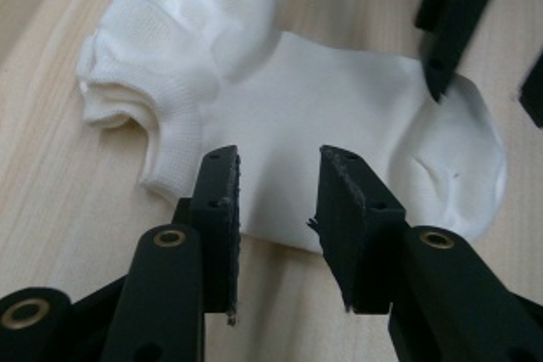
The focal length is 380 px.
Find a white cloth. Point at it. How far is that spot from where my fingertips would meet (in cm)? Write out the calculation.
Where the fingertips would meet: pixel (278, 177), depth ≈ 11.4 cm
White cloth: pixel (191, 69), depth ≈ 14.8 cm
Ahead = object depth − fingertip depth = 14.8 − 11.4 = 3.4 cm
Right of the fingertips ≈ -3.1 cm
Down from the fingertips ≈ -4.0 cm
Straight-line distance = √(ahead² + right² + down²) = √(3.4² + (-3.1)² + (-4.0)²) = 6.1 cm
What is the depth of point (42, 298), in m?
0.06
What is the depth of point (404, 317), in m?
0.07
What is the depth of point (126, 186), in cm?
14.0
